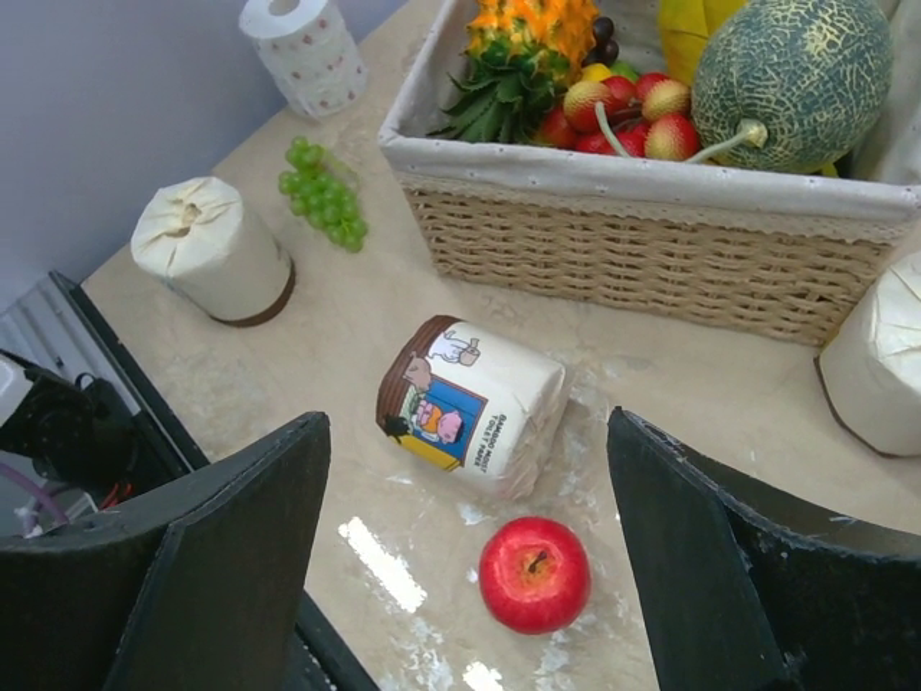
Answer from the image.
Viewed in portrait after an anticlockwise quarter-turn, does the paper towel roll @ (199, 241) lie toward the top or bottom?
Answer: Bottom
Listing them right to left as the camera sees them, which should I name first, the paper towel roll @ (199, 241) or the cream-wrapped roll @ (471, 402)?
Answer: The cream-wrapped roll
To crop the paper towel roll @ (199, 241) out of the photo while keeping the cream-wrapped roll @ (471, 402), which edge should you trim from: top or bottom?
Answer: Top
